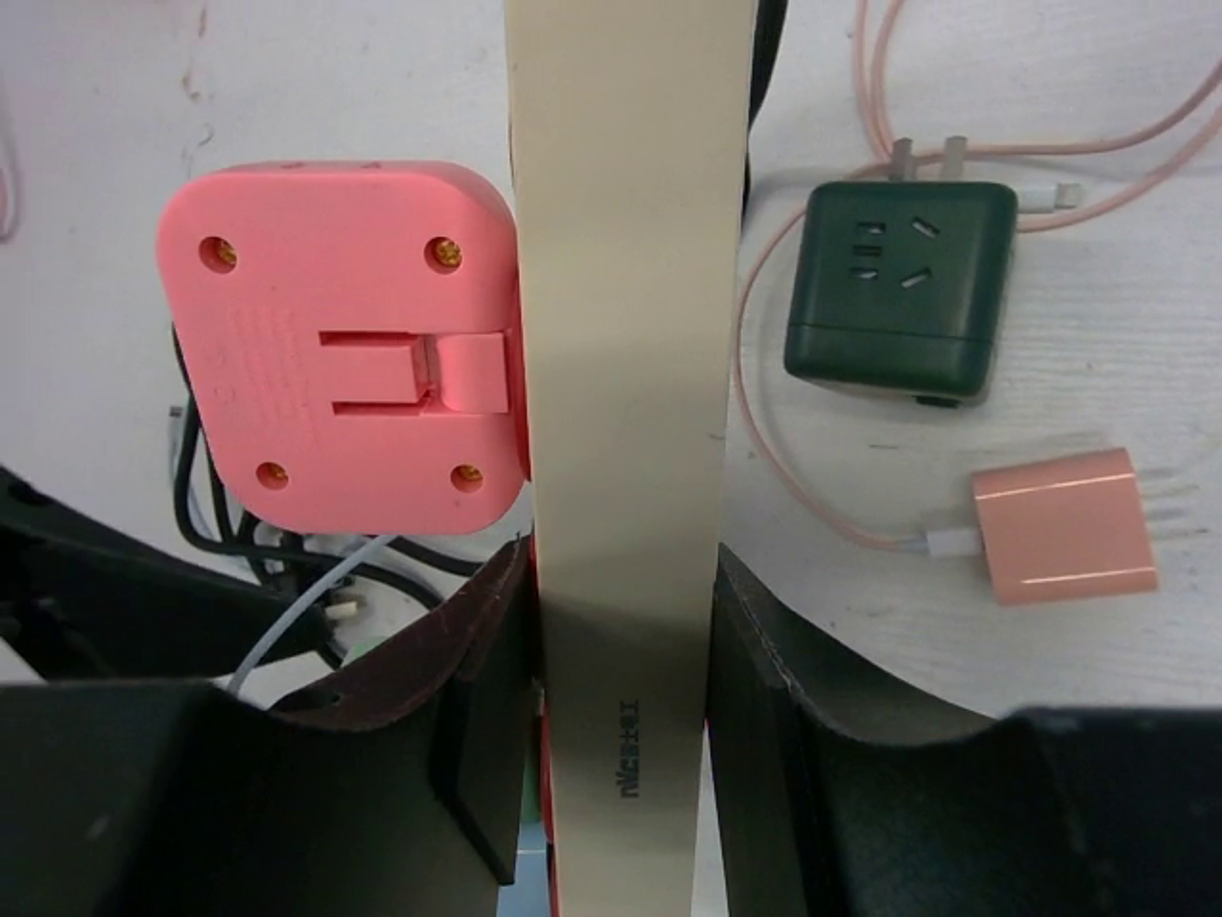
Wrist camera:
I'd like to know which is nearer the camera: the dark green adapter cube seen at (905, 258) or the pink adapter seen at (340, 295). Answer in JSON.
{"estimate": "pink adapter"}

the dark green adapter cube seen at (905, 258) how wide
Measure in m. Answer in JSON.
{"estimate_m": 0.055}

